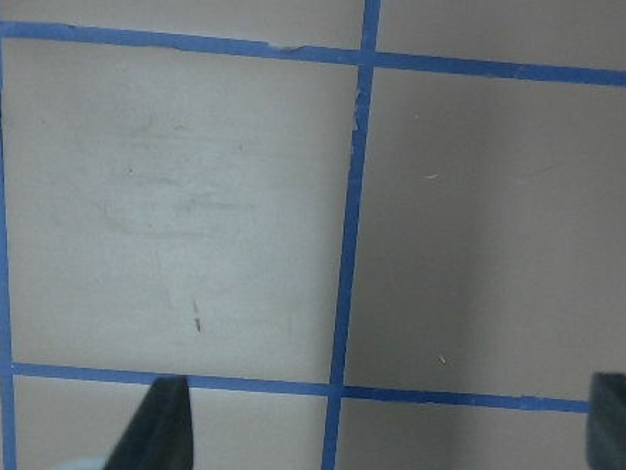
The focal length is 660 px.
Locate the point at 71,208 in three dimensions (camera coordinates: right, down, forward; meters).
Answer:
(-0.162, -0.018, 0.455)

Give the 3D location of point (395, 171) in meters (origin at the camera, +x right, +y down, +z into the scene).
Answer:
(0.055, -0.043, 0.442)

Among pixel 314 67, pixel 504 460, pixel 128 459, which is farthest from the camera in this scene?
pixel 504 460

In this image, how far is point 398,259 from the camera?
0.458m

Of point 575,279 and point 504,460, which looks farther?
point 504,460

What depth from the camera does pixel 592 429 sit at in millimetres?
140

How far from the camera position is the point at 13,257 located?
46.5 cm

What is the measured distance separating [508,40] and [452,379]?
0.239m

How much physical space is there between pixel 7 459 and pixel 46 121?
0.841 feet

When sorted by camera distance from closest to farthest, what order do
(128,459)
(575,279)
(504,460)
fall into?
1. (128,459)
2. (575,279)
3. (504,460)

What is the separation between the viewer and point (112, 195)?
45.1 centimetres

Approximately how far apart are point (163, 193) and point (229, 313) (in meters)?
0.095

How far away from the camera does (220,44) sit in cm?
42.4

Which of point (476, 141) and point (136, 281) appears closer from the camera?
point (476, 141)

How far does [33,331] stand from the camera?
0.479 meters

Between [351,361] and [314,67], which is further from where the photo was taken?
[351,361]

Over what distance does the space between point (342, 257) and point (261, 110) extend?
0.114 meters

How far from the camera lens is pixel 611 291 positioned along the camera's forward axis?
46.0 cm

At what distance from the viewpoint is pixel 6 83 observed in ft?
1.424

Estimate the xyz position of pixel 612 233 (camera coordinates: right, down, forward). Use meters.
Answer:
(0.206, -0.001, 0.449)

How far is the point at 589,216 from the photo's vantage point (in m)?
0.446

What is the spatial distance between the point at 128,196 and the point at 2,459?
0.228m

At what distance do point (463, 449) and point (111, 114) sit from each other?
1.138ft
